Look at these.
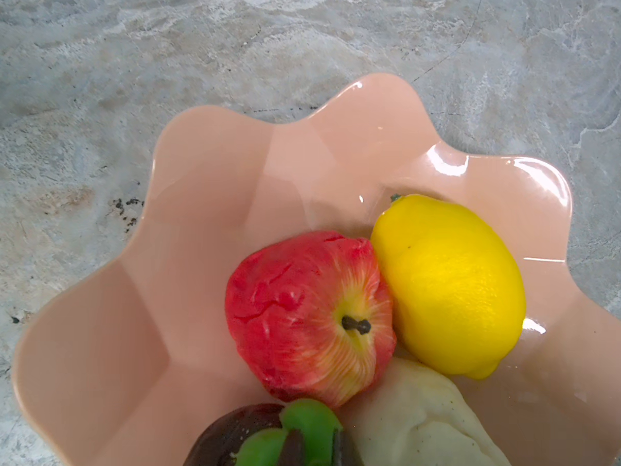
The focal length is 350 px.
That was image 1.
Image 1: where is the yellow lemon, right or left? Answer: right
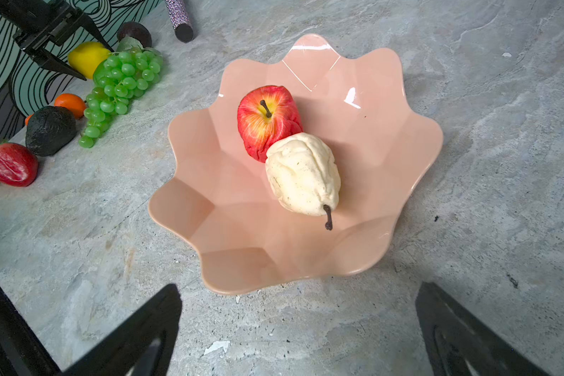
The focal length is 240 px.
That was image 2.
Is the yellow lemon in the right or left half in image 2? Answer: left
